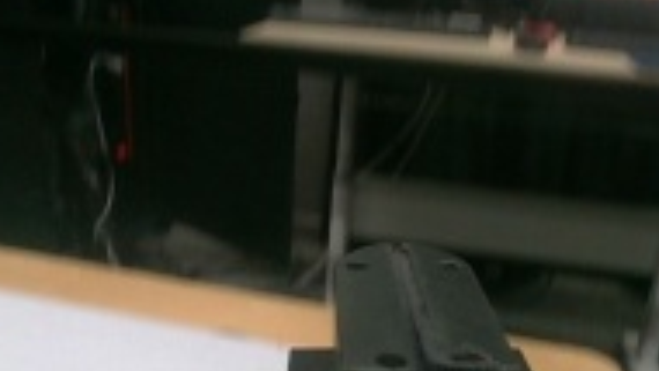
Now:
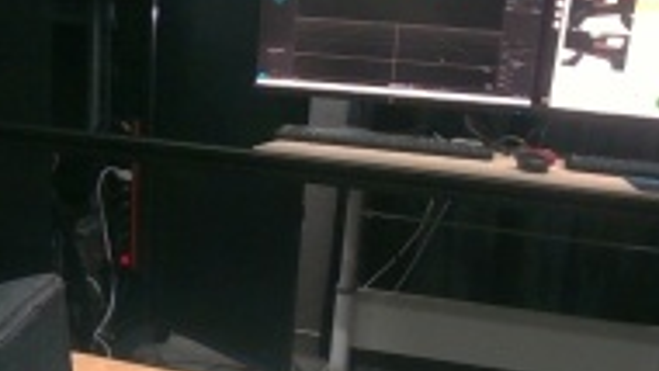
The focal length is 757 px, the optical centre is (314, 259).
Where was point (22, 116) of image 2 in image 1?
[2, 4]
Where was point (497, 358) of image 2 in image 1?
[495, 242]
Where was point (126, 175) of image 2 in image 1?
[117, 63]
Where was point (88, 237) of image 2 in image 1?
[82, 132]
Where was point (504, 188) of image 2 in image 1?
[499, 72]
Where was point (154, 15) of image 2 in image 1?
out of view
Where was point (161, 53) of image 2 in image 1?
out of view
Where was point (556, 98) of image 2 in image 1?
out of view
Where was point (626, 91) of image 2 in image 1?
out of view
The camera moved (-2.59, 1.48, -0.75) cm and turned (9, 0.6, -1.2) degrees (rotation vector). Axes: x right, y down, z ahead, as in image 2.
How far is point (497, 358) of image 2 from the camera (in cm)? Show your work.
Same point in image 1: (495, 242)
Lens distortion: small
Without the rotation = (495, 242) rotated by (-9, -0.6, 1.2) degrees = (487, 365)
Parallax in x = 487 - 497 = -10 px
Pixels from centre = 487 - 314 = 173 px
Depth = (focal length * move right - pixels from centre * move ahead) / parallax = (757 * (-2.59) - 173 * (-0.75)) / (-10) = (-1960.63 - (-129.75)) / (-10) = -1830.88 / (-10) = 183.1 cm
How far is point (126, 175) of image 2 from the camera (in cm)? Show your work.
Same point in image 1: (117, 63)
Lens distortion: small
Without the rotation = (117, 63) rotated by (-9, -0.6, 1.2) degrees = (117, 182)
Parallax in x = 117 - 126 = -9 px, too small to triangulate
Estimated depth ≈ 217.9 cm
